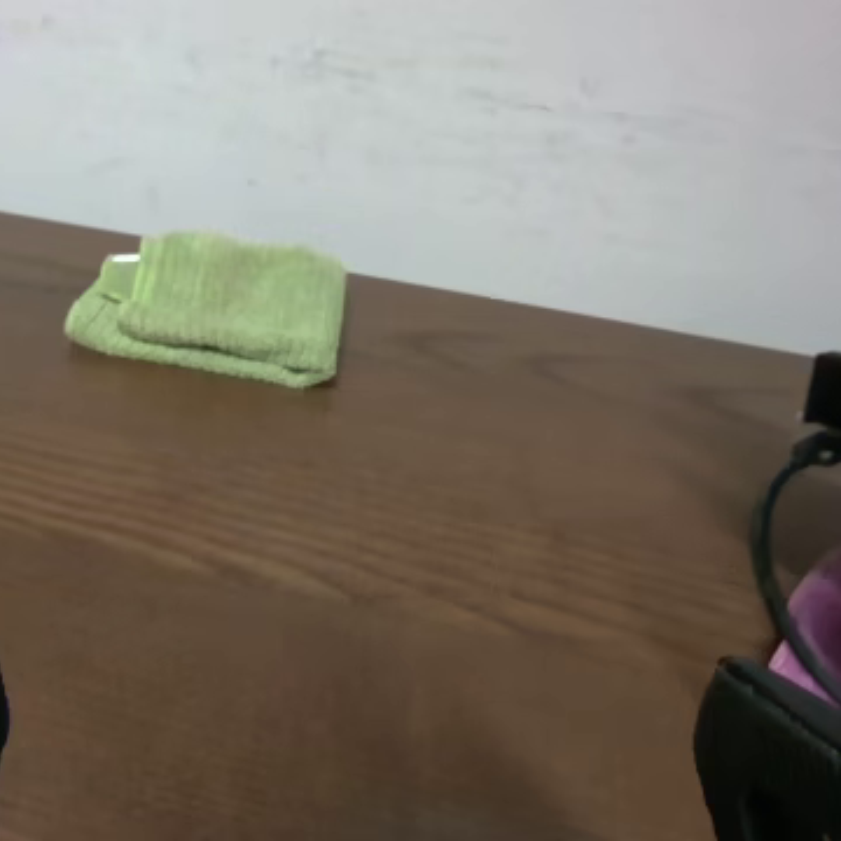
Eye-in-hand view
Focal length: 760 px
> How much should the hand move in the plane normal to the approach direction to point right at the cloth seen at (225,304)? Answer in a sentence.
The alignment correction needed for the cloth seen at (225,304) in the tool frame is 7.8 cm left and 7.4 cm down.
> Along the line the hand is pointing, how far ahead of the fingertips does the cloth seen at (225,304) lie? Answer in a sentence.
Depth-wise, along the approach, the cloth seen at (225,304) lies in front of the fingers by 39.4 cm.
